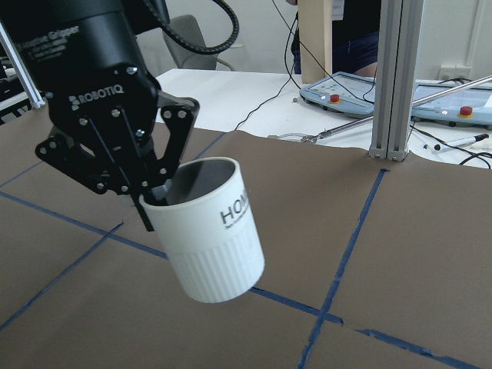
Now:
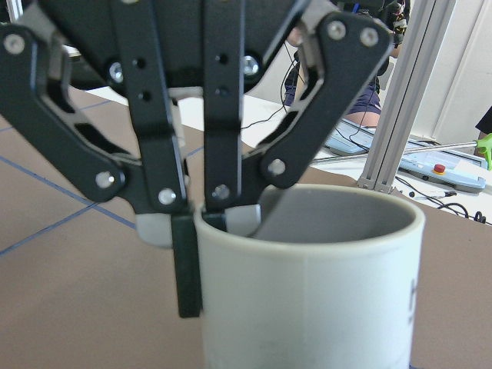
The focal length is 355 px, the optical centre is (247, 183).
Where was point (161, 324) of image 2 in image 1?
[178, 346]
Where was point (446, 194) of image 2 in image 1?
[476, 138]
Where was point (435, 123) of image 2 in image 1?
[467, 50]
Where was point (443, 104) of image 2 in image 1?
[472, 27]
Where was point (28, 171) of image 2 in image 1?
[48, 209]
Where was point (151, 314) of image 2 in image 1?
[168, 338]
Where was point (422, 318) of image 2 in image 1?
[444, 298]
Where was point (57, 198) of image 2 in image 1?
[75, 232]
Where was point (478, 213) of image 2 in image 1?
out of view
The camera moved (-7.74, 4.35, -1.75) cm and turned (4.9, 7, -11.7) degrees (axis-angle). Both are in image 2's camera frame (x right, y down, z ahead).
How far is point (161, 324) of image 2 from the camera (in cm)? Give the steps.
In image 1: (178, 346)
Lens distortion: small
Corrected for the turn = (178, 346) rotated by (-4.9, -7, 11.7) degrees = (90, 368)
Disparity in x = 90 - 161 = -71 px
Pixels from centre = 90 - 247 = -157 px
Depth = (focal length * move right - pixels from centre * move ahead) / disparity = (355 * (-7.74) - (-157) * (-1.75)) / (-71) = (-2747.7 - 274.75) / (-71) = -3022.45 / (-71) = 42.6 cm
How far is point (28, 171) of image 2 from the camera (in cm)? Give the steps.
In image 1: (48, 209)
Lens distortion: small
Corrected for the turn = (48, 209) rotated by (-4.9, -7, 11.7) degrees = (-19, 194)
Disparity in x = -19 - 28 = -47 px
Pixels from centre = -19 - 247 = -266 px
Depth = (focal length * move right - pixels from centre * move ahead) / disparity = (355 * (-7.74) - (-266) * (-1.75)) / (-47) = (-2747.7 - 465.5) / (-47) = -3213.2 / (-47) = 68.4 cm
